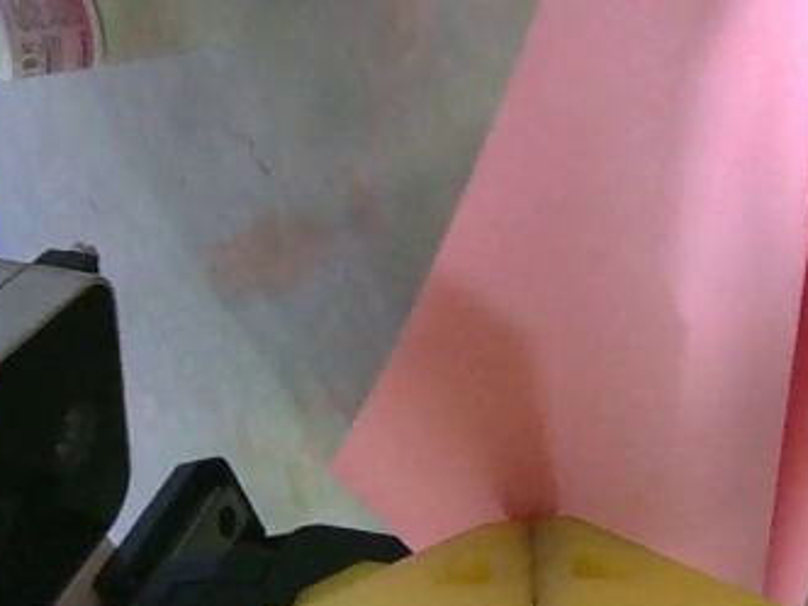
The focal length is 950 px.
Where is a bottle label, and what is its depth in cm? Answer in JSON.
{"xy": [52, 25], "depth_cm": 31.6}
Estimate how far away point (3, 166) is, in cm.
55.9
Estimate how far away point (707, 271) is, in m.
0.112
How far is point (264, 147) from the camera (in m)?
0.238
